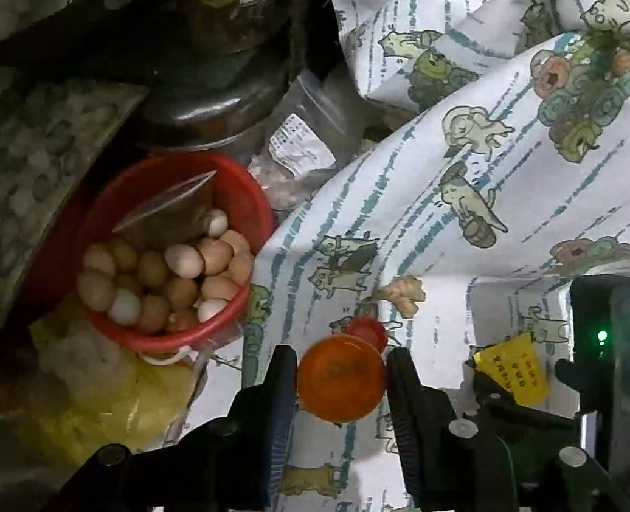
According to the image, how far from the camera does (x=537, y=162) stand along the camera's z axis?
166 mm

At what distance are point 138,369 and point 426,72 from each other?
42.4cm

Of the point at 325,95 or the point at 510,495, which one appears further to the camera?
the point at 325,95

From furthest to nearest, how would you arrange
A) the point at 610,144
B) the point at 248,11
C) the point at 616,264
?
the point at 248,11 > the point at 616,264 > the point at 610,144

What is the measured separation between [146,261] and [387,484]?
369 millimetres

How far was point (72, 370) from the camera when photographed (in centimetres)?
35.5

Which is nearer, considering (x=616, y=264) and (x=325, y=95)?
(x=616, y=264)

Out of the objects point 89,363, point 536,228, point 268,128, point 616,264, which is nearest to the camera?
point 536,228

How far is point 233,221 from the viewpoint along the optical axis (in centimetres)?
50.1

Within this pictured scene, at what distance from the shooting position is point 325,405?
0.12 meters

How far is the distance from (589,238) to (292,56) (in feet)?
1.17

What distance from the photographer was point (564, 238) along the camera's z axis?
186 millimetres

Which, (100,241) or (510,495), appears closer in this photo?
(510,495)

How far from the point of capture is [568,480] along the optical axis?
4.5 centimetres

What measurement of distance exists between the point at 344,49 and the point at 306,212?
18.1 cm

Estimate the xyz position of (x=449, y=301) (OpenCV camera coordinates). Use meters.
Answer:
(0.105, 0.036, 0.279)

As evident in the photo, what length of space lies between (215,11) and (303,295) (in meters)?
0.24

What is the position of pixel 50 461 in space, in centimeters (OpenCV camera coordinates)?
(-29.5, 22.2, 28.8)

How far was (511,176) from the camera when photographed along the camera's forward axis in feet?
0.60

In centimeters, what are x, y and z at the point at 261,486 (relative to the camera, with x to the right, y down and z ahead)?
(-1.0, 4.2, 5.8)

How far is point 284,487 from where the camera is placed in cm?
21.5

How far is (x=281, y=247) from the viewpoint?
0.23 meters

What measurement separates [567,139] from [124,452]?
0.688ft
